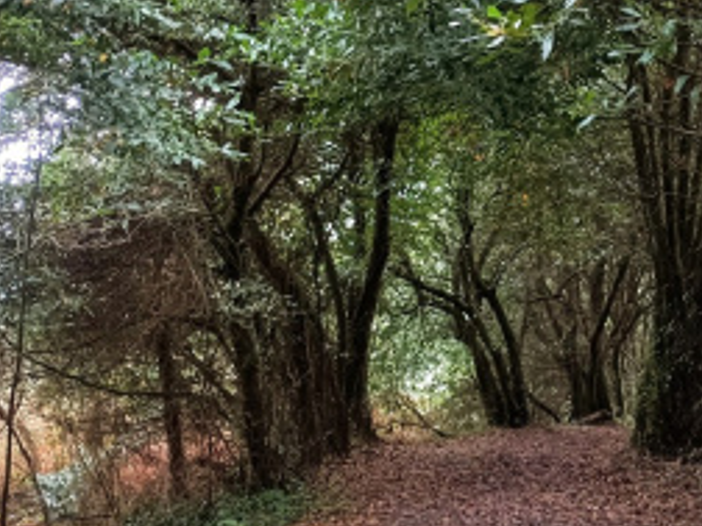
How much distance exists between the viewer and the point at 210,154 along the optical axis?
9143mm

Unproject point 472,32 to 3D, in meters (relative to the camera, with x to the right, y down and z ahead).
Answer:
(0.62, -1.17, 4.71)

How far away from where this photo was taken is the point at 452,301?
17978mm

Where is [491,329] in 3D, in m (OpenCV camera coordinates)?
(3.05, 1.43, 20.24)

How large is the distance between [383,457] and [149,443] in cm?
364

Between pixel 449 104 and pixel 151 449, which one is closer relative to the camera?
pixel 449 104

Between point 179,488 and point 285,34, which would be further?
point 179,488

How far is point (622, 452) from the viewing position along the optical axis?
39.1ft

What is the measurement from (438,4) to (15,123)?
3.59 metres

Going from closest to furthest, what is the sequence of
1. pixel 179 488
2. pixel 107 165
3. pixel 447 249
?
pixel 107 165 < pixel 179 488 < pixel 447 249

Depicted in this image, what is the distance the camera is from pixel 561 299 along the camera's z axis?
19267 mm

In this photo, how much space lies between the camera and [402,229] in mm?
14130

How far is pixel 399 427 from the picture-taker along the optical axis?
19721mm

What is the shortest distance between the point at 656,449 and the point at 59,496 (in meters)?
6.59

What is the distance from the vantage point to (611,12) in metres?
4.56

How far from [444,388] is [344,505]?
12.6 m

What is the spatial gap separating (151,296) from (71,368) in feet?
3.39

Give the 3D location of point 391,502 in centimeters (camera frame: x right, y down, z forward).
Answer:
(46, 256, 1032)

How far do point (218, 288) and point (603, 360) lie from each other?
11.7 m

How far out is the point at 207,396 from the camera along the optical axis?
10.6 m

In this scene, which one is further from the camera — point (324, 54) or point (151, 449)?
point (151, 449)

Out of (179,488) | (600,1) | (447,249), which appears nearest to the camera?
(600,1)

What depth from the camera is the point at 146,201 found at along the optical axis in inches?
358
